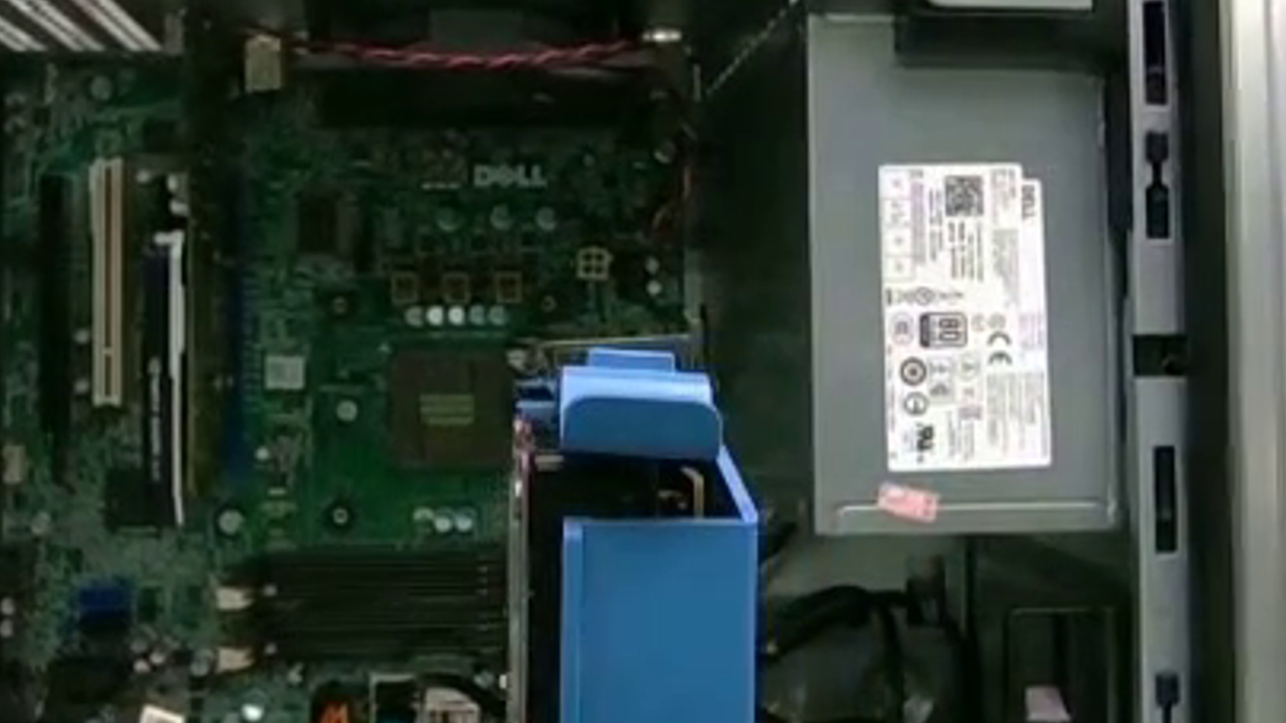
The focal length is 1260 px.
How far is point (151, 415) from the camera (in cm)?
37.8
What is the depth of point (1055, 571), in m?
0.344
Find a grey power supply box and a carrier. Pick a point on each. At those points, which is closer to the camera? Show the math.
Grey power supply box: pixel (959, 297), depth ~ 32.0 cm
Carrier: pixel (650, 597), depth ~ 12.8 cm
Comparison: 12.8 < 32.0
Closer to the camera: carrier
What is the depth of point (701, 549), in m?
0.128
